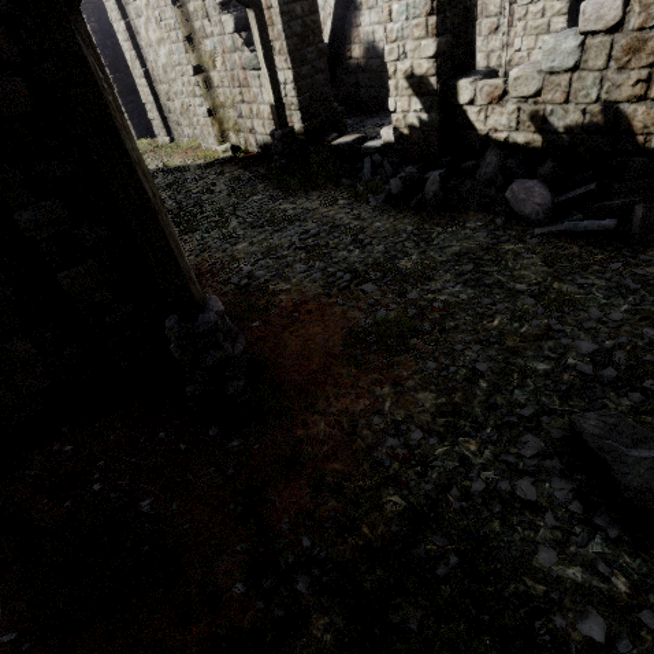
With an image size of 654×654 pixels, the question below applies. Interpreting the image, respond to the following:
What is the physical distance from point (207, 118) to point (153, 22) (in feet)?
12.6

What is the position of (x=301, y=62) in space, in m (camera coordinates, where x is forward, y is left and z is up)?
(12.08, 0.70, 7.02)

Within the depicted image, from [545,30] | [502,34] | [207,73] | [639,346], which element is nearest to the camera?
[639,346]

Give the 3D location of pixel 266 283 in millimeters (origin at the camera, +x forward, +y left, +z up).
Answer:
(7675, 1078, 727)

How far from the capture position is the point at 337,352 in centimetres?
579

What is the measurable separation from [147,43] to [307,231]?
13955 millimetres

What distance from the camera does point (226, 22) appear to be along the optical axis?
43.7ft

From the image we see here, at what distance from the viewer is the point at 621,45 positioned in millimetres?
7063

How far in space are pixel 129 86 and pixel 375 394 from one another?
23.1 meters

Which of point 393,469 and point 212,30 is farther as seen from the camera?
point 212,30

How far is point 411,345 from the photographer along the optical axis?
5662 mm

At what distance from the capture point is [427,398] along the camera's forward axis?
15.9ft

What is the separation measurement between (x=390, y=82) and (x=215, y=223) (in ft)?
16.2

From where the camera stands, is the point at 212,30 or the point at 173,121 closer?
the point at 212,30

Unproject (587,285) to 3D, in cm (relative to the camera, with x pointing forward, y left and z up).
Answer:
(612, -348, 53)

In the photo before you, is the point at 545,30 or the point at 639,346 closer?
the point at 639,346

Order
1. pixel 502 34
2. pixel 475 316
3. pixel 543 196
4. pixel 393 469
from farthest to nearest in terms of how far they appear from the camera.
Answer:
pixel 502 34 > pixel 543 196 > pixel 475 316 > pixel 393 469

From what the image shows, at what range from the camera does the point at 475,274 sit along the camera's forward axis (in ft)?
22.3

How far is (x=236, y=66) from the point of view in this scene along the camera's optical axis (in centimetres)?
1410

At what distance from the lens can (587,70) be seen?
24.7ft

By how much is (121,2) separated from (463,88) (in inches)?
608

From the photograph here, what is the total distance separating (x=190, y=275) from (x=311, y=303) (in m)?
2.61

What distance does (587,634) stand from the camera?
9.45ft
